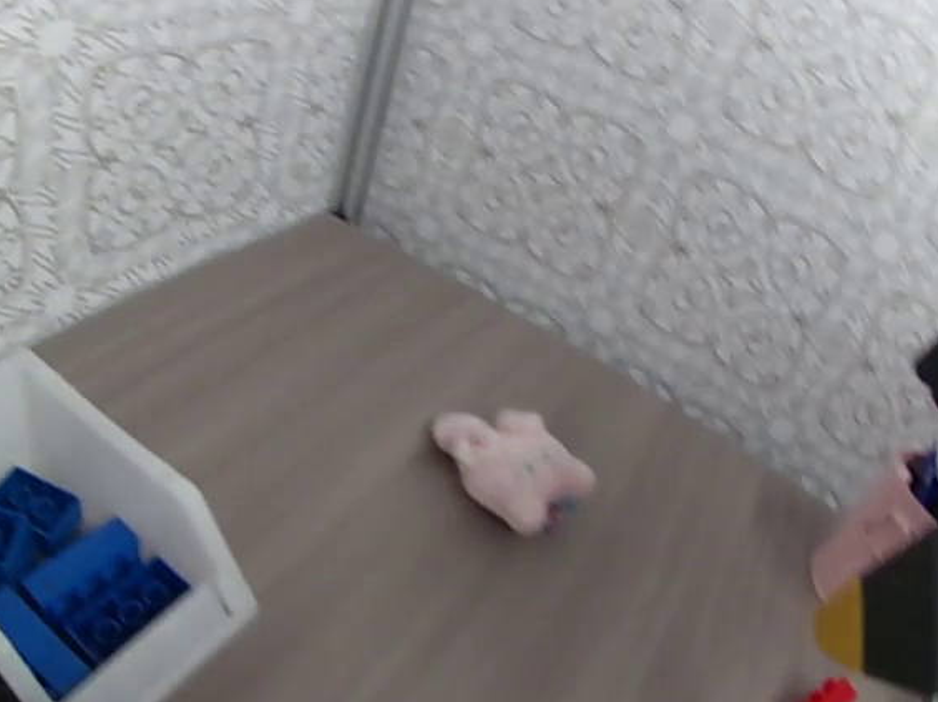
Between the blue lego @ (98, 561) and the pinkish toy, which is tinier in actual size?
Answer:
The blue lego
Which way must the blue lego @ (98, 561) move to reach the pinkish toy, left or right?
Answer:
Right
